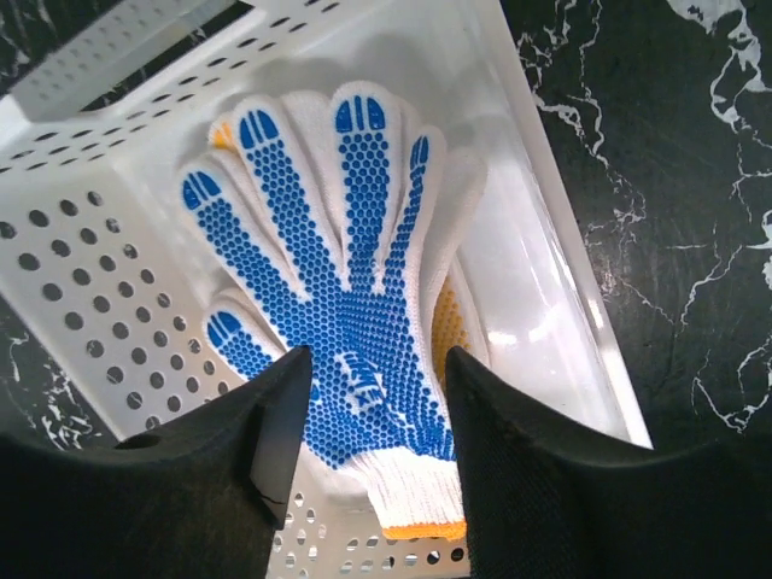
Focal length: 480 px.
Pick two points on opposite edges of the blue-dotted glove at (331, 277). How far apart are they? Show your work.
Actual span ≈ 19.0 cm
Opposite edges: (306, 93), (360, 480)
Span in the image = √((360 − 306)² + (480 − 93)²) = 391 px
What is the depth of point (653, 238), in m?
0.206
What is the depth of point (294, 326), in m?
0.233
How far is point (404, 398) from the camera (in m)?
0.208
